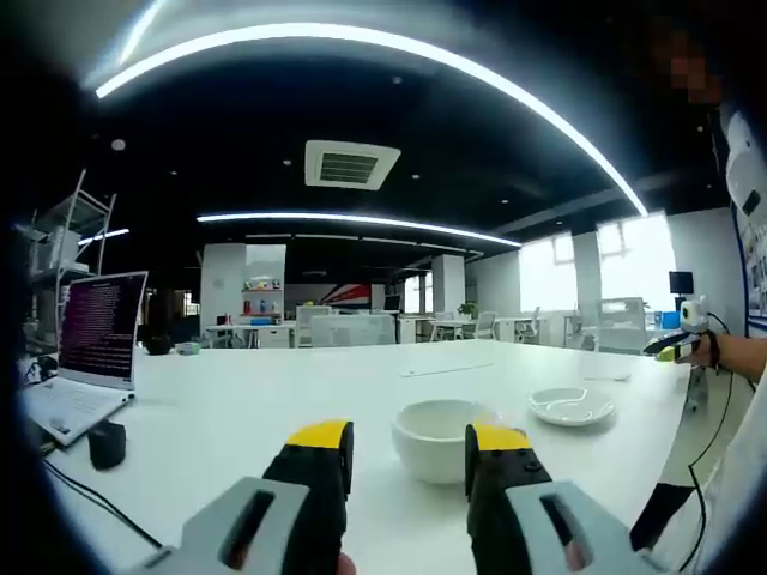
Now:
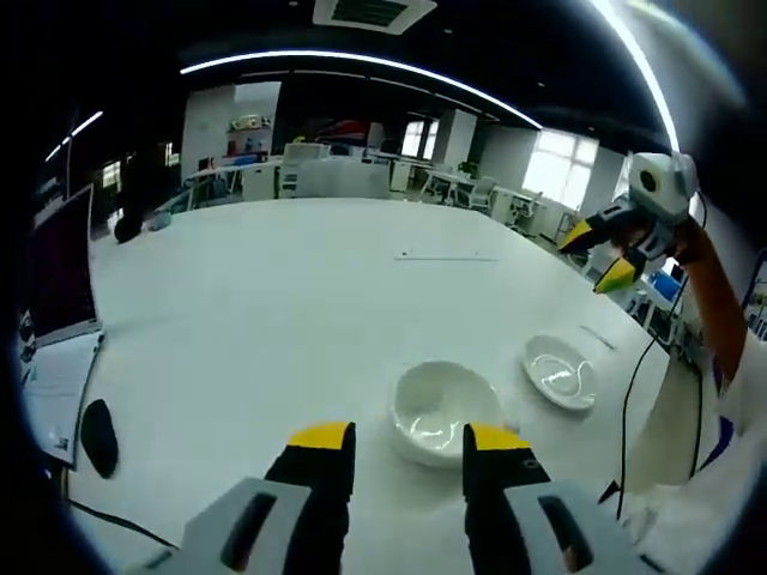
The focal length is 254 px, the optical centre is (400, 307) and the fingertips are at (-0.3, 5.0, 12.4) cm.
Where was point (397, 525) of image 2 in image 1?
[405, 538]
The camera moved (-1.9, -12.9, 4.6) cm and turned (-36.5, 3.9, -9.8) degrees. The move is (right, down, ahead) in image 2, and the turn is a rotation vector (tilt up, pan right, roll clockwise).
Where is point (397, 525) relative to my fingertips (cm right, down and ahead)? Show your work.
In image 1: (405, 538)
Lens distortion: too large to triangulate
Depth by eye ≈ 15.4 cm
Right of the camera ≈ -0.2 cm
Down from the camera ≈ 18.3 cm
Offset = (right, down, depth) - fingertips = (-0.2, 18.3, 15.4) - (-0.3, 5.0, 12.4) = (0.1, 13.3, 3.0) cm
Between the fingers? no
